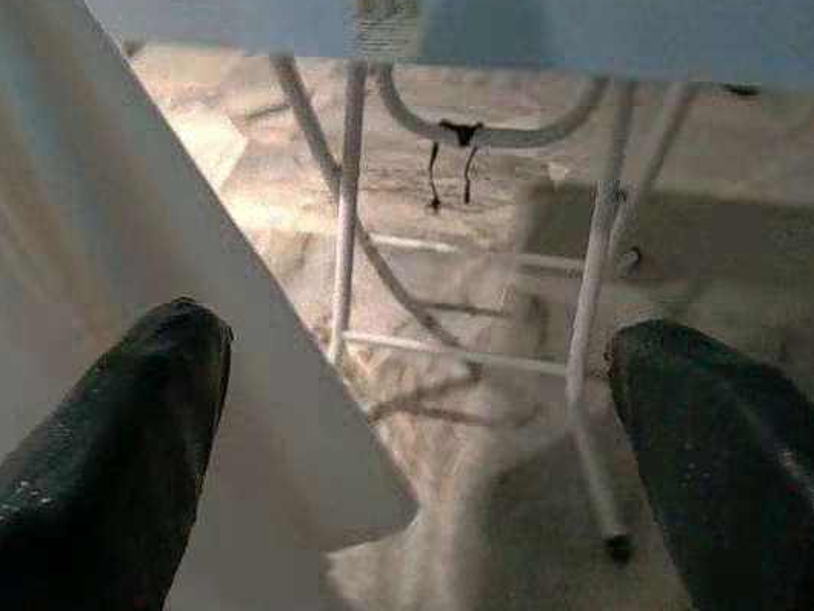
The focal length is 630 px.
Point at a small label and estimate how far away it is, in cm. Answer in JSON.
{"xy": [386, 5], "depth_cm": 30.1}
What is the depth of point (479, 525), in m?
0.883
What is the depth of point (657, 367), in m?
0.086
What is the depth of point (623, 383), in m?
0.096
